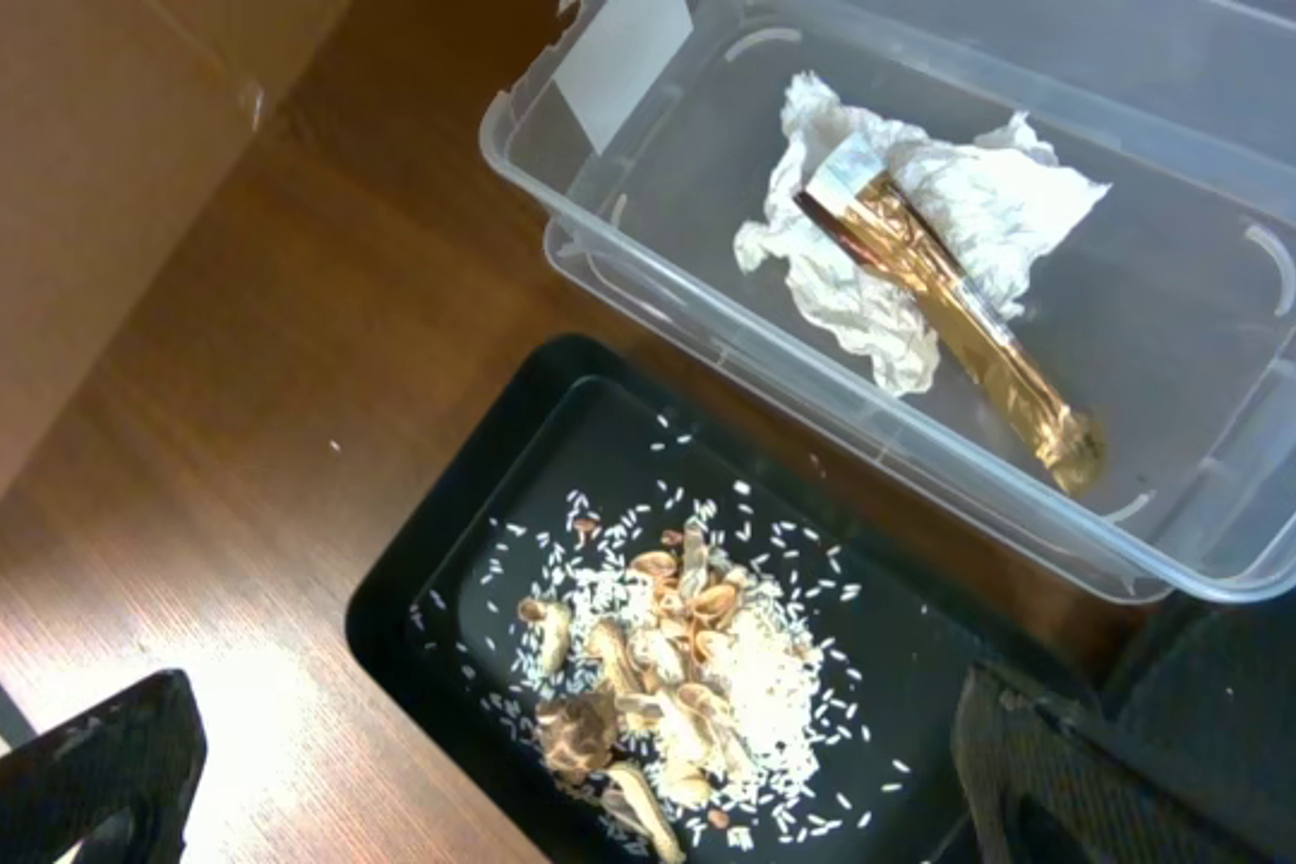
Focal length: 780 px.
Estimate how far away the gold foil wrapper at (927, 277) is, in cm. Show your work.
True span ≈ 16.8 cm
Endpoints: (821, 163), (1103, 467)
Span in the image = sqrt((1103 - 821)^2 + (467 - 163)^2) = 415 px
Distance = focal length * true span / span in the image = 780 * 16.8 / 415 = 31.6 cm
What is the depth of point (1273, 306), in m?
0.312
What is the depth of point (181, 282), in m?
0.512
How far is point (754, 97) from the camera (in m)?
0.408
